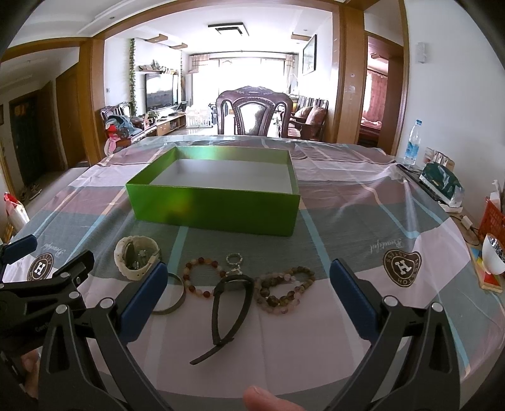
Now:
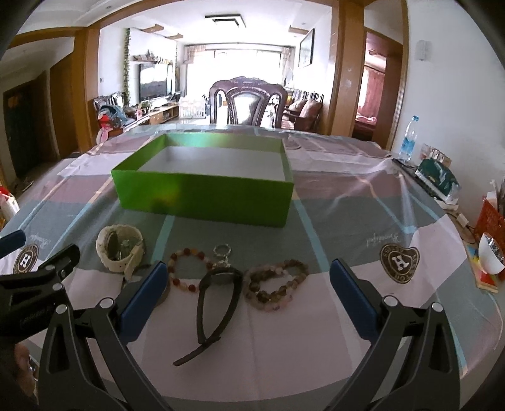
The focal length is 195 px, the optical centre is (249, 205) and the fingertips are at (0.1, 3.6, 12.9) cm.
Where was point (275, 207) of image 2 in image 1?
[283, 217]
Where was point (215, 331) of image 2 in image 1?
[228, 333]
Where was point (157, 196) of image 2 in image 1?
[170, 209]
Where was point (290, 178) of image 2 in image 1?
[296, 190]
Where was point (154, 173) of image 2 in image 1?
[167, 187]
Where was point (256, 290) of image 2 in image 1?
[266, 295]
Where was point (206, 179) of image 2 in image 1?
[216, 192]
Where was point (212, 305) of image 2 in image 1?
[225, 309]
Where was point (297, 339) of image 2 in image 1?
[304, 340]
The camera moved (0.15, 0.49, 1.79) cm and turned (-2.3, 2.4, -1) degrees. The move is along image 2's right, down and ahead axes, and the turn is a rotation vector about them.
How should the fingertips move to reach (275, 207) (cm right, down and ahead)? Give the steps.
In image 1: (283, 217)
Lens distortion: small
Corrected for the turn = (283, 217) rotated by (2.3, -2.4, 1) degrees = (274, 210)
Parallax in y = 210 − 207 = 3 px, too small to triangulate
Depth by eye ≈ 25.8 cm
Right of the camera = (x − centre x) × depth ÷ focal length = (275 − 249) × 25.8 ÷ 195 = 3.4 cm
Down from the camera = (y − centre y) × depth ÷ focal length = (207 − 205) × 25.8 ÷ 195 = 0.3 cm
From the fingertips = (right, down, depth) − fingertips = (3.4, 0.3, 25.8) − (0.1, 3.6, 12.9) = (3.3, -3.3, 12.9) cm
Between the fingers? no
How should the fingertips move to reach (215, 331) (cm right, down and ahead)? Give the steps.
In image 1: (228, 333)
Lens distortion: too large to triangulate
Depth by eye ≈ 15.0 cm
Right of the camera ≈ -3.2 cm
Down from the camera ≈ 11.5 cm
From the fingertips = (right, down, depth) − fingertips = (-3.2, 11.5, 15.0) − (0.1, 3.6, 12.9) = (-3.3, 7.9, 2.1) cm
Between the fingers? no
